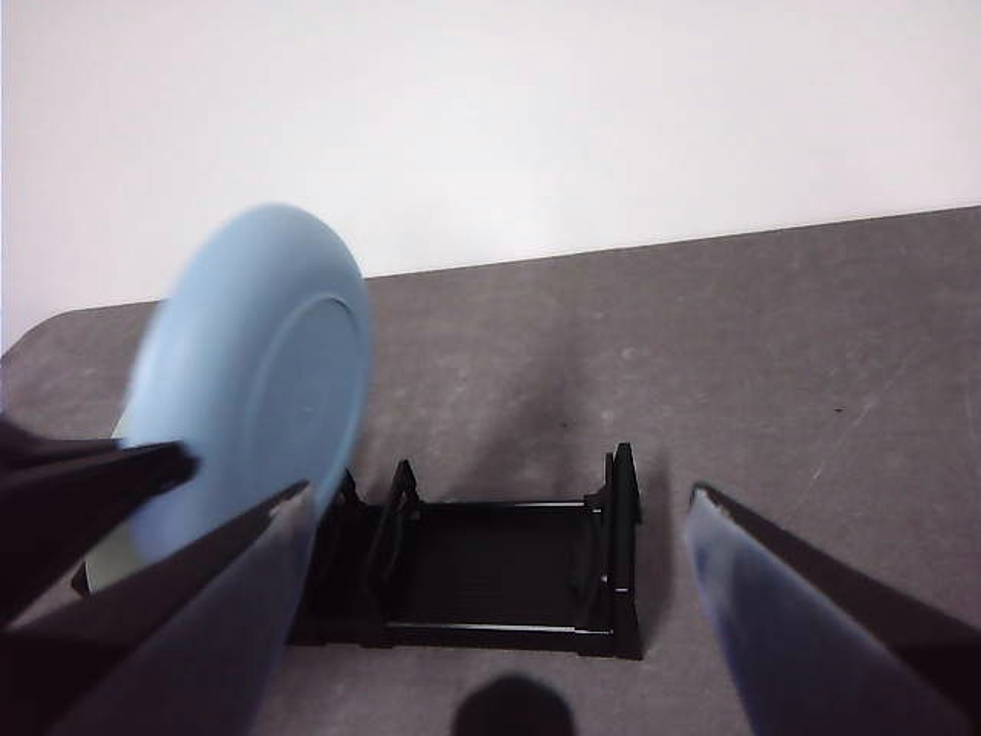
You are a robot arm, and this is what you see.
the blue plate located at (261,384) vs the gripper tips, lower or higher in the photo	Higher.
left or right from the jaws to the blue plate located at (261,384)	Left.
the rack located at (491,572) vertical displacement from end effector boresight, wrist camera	Down: 10.2 inches.
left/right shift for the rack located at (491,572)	Left: 0.3 inches.
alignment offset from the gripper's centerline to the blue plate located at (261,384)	Left: 4.2 inches; down: 1.9 inches.
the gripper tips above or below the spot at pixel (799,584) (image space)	Above.
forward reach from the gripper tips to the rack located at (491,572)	12.2 inches.
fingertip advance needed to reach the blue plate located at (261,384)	6.7 inches.
